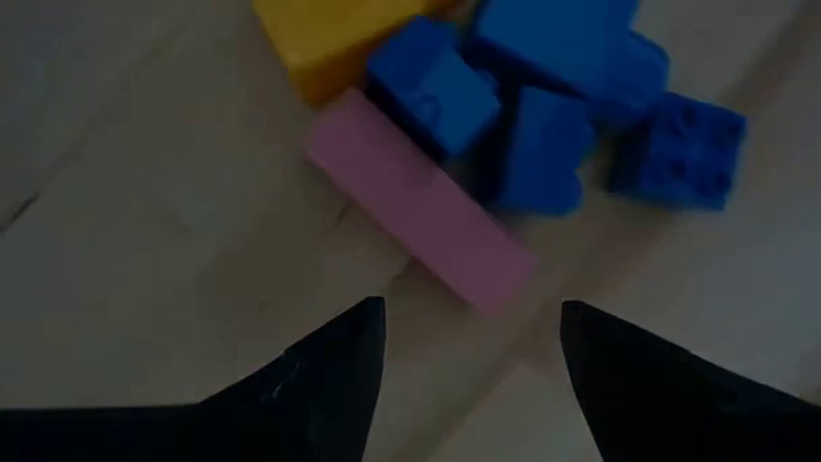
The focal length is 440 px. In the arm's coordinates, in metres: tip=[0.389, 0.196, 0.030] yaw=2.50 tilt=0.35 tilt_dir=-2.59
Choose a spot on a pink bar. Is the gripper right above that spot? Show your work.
Pink bar: at (420, 218)
Spot straight below the gripper: (461, 298)
Gap right in the image ≈ -0.013 m
Gap up in the image ≈ 0.024 m
Image right, in the arm's axes = (cos(yaw), sin(yaw)) = (cos(2.50), sin(2.50)) = (-0.801, 0.598)
Image up, in the arm's axes = (-sin(yaw), cos(yaw)) = (-0.598, -0.801)
Move = gap right × image right + gap up × image up = -0.013 × (-0.801, 0.598) + 0.024 × (-0.598, -0.801) = (-0.004, -0.027) m
Target = tip + move = (0.389, 0.196) + (-0.004, -0.027) = (0.385, 0.169) m
Length of the move = √((-0.004)² + (-0.027)²) = 0.027 m
Lined up (within 0.02 m)? 0.027 ≥ 0.02, so no
